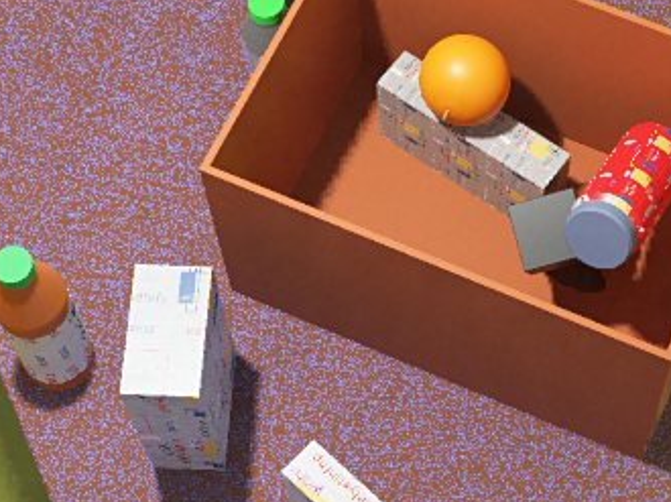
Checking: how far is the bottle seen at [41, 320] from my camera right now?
1.42 m.

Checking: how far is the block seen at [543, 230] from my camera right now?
1.44 m.

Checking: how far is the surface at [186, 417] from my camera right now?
1.39 m.

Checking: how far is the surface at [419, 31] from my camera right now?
1.57 m.

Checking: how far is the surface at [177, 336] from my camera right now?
1.37 m.

